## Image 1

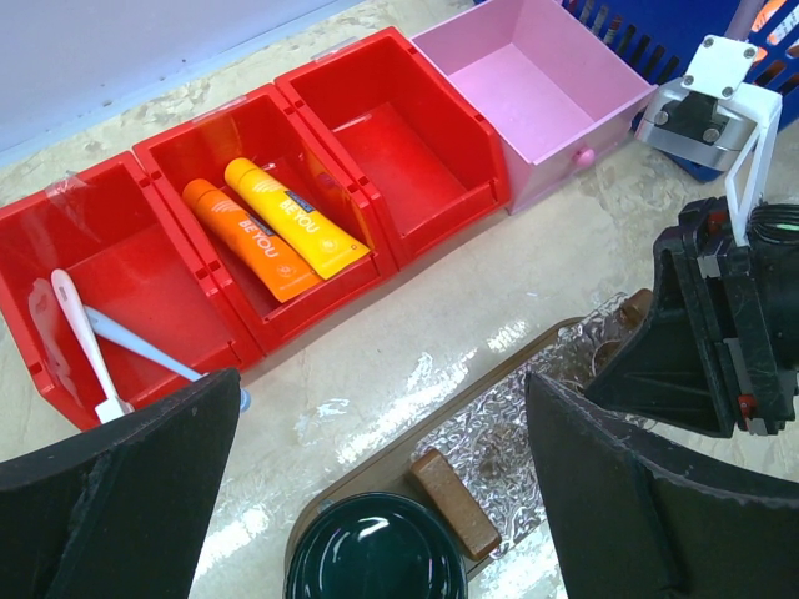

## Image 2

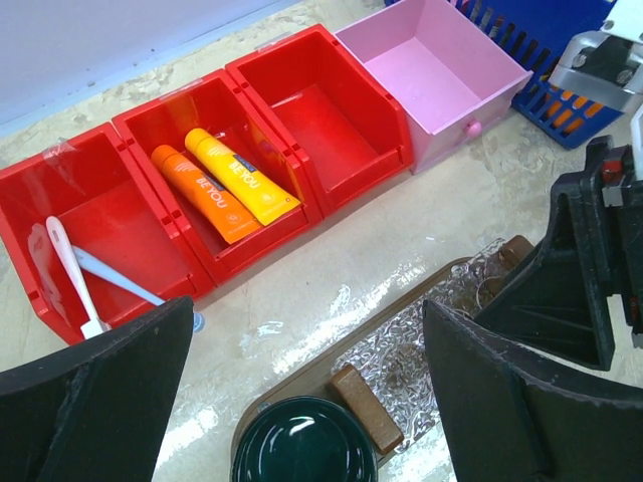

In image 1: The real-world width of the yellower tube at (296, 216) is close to 3.4 cm.
